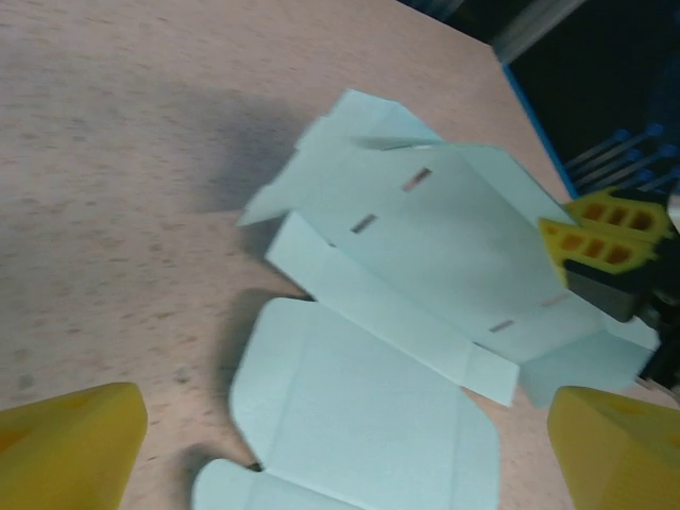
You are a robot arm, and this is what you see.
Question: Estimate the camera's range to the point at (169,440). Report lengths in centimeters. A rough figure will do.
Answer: 19 centimeters.

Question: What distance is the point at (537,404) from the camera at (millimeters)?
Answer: 366 millimeters.

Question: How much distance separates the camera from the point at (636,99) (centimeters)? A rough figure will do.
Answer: 64 centimeters.

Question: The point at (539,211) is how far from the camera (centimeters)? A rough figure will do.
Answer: 23 centimeters.

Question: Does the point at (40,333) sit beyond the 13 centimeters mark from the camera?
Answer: Yes.

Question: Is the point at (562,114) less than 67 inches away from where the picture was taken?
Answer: Yes.

